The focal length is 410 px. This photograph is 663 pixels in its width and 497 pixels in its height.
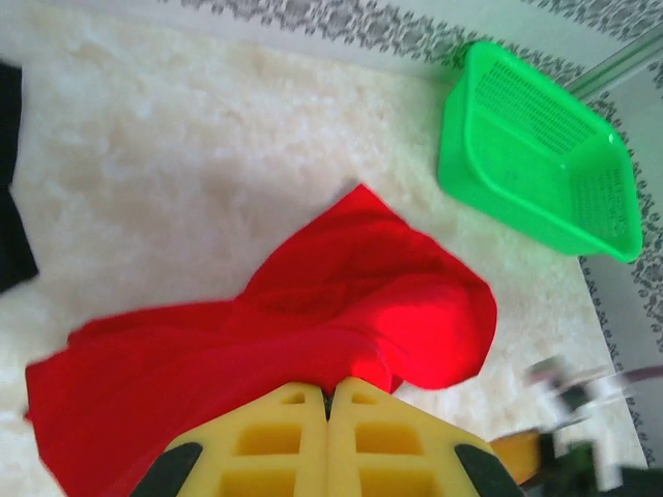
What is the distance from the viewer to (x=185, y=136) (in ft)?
1.47

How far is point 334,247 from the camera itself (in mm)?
471

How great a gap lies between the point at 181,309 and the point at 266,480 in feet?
1.11

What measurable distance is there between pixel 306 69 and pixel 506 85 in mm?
331

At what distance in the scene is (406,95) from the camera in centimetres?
63.5

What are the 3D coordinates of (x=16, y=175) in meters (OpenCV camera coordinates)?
(-0.277, -0.069, 0.362)

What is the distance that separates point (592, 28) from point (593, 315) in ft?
1.50

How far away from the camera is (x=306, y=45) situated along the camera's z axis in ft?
1.79

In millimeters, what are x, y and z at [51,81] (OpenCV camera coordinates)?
(-271, -169, 400)

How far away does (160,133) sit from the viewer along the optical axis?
17.12 inches

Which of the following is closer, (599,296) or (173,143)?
(173,143)

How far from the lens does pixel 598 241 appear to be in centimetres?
58.1

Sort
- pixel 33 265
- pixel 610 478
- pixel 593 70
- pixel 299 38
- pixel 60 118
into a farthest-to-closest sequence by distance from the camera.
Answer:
pixel 593 70 → pixel 299 38 → pixel 60 118 → pixel 33 265 → pixel 610 478

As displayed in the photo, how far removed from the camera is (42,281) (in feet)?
1.14

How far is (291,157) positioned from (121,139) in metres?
0.19

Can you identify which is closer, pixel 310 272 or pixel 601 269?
pixel 310 272

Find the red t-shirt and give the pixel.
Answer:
(342, 311)

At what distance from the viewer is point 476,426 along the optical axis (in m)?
0.51
